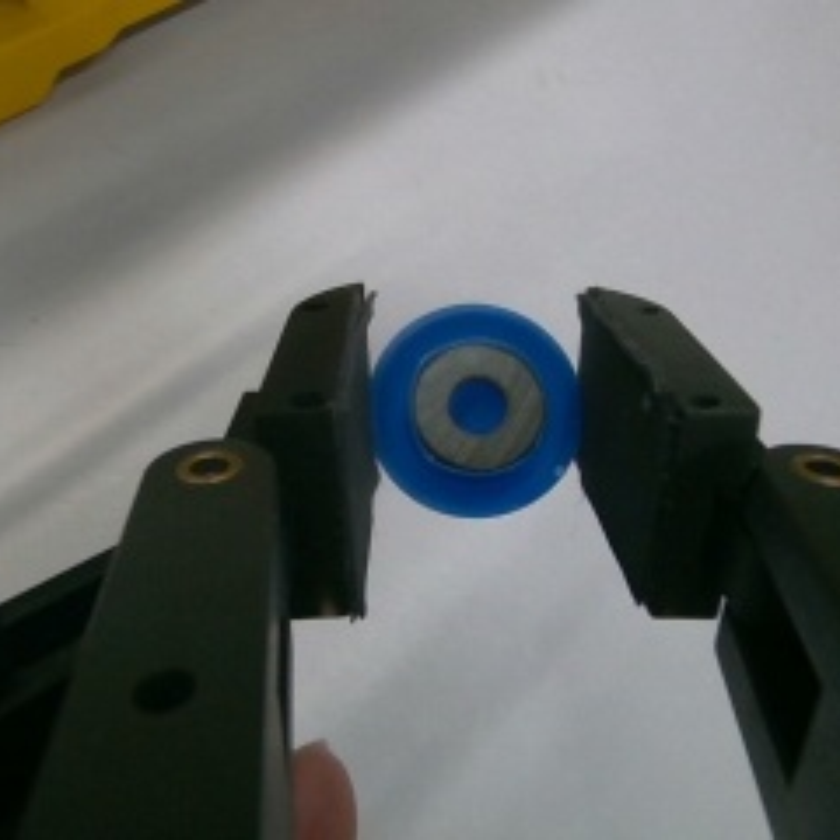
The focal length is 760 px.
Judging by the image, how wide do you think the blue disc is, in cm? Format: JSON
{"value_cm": 2.6}
